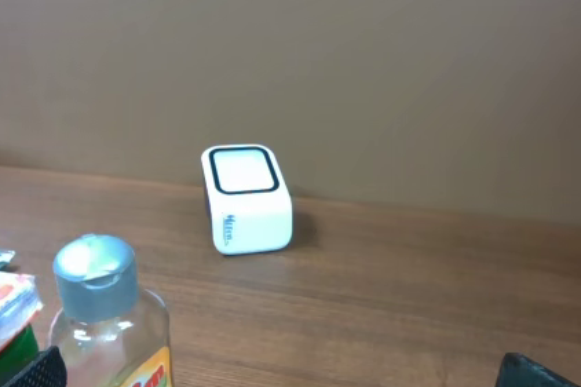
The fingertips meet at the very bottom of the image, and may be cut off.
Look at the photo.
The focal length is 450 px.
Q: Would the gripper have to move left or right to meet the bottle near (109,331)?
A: left
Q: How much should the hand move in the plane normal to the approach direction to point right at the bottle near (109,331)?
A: left 72 millimeters, down 52 millimeters
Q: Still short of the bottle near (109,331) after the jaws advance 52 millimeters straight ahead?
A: yes
